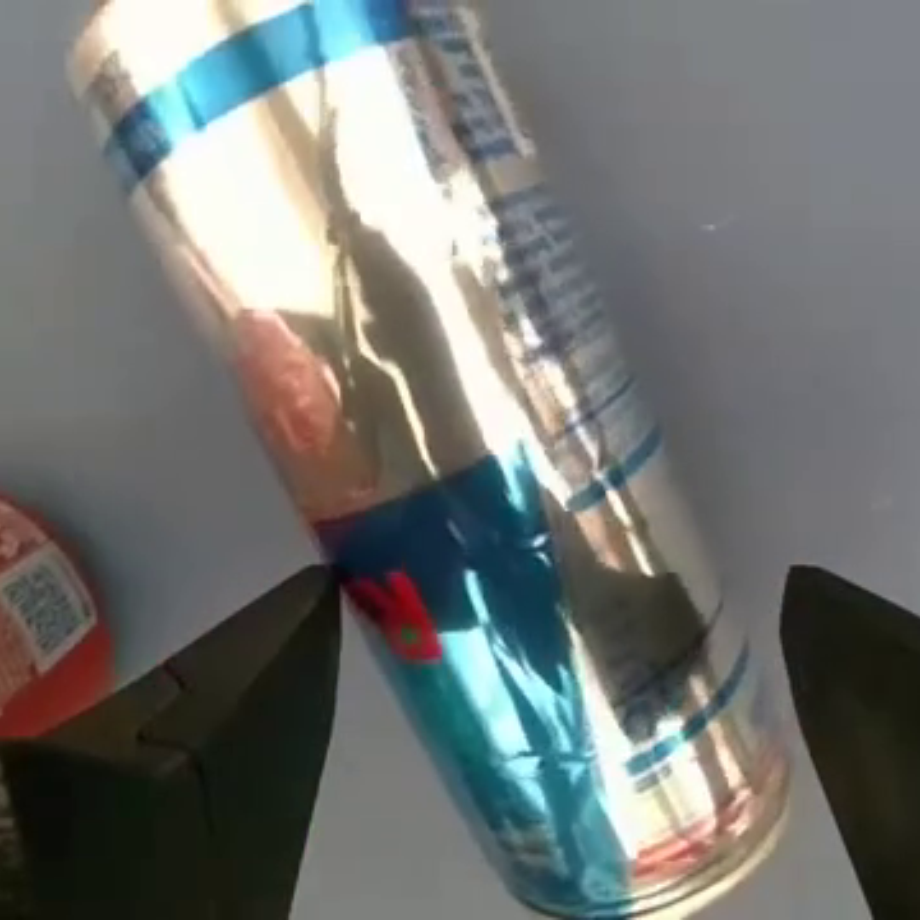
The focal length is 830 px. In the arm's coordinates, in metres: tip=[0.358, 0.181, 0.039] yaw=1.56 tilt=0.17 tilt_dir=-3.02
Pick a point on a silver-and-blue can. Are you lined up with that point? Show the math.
Silver-and-blue can: pixel (430, 438)
Where the gripper would land: (570, 605)
Error right in the picture ≈ -0.017 m
Error up in the picture ≈ 0.024 m
Picture right, in the arm's axes = (cos(yaw), sin(yaw)) = (cos(1.56), sin(1.56)) = (0.011, 1.000)
Picture up, in the arm's axes = (-sin(yaw), cos(yaw)) = (-1.000, 0.011)
Move = error right · picture right + error up · picture up = -0.017 · (0.011, 1.000) + 0.024 · (-1.000, 0.011) = (-0.024, -0.017) m
Target = tip + move = (0.358, 0.181) + (-0.024, -0.017) = (0.334, 0.164) m
Length of the move = √((-0.024)² + (-0.017)²) = 0.029 m
Lined up (within 0.02 m)? 0.029 ≥ 0.02, so no
